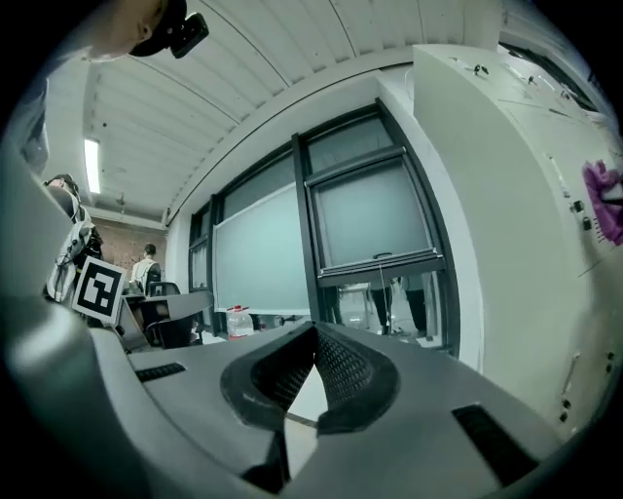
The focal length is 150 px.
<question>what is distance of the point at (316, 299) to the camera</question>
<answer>About 100.2cm</answer>
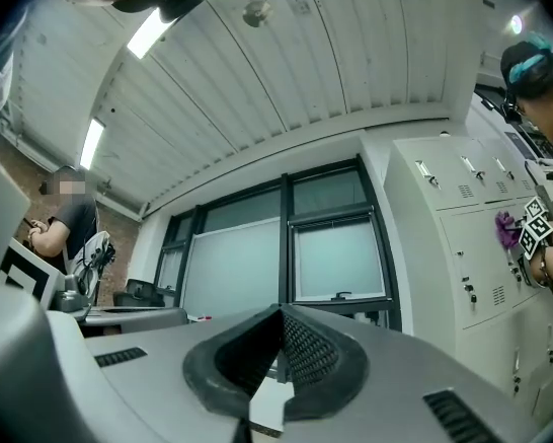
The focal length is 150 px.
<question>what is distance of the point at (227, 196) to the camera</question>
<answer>About 233.9cm</answer>
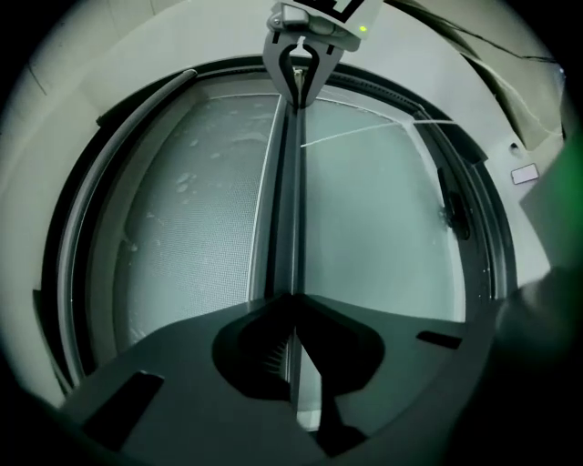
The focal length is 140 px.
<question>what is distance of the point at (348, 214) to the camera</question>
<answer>About 19.5cm</answer>
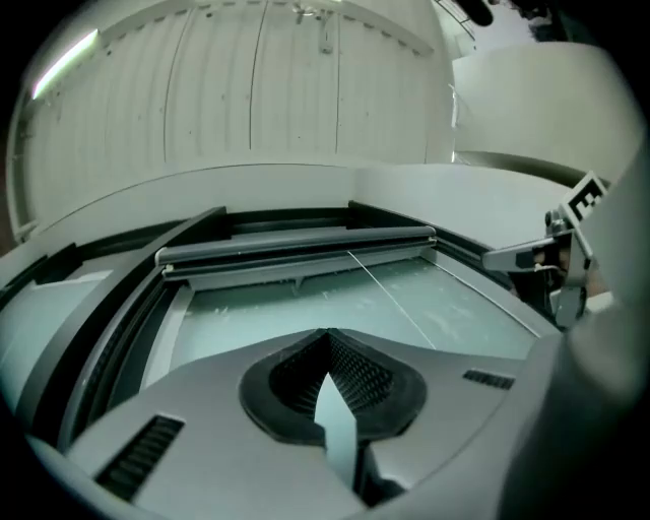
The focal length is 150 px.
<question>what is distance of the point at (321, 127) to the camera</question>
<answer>About 106.4cm</answer>
